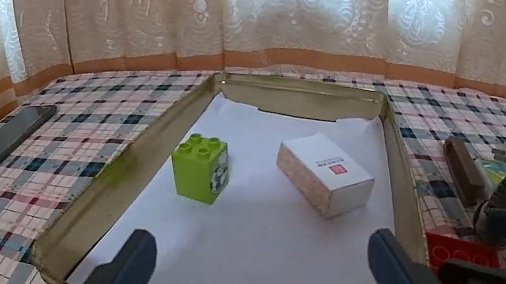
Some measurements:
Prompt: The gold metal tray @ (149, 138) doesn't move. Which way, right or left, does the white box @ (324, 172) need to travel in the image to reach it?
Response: Left.

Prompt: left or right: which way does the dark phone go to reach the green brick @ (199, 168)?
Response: Right.

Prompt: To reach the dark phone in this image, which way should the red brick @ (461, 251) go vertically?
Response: Up.

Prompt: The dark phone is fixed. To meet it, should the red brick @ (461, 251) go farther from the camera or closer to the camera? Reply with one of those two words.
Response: Farther.

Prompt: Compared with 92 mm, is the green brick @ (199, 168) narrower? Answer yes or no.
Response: Yes.

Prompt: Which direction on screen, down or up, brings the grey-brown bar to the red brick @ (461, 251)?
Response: Down.

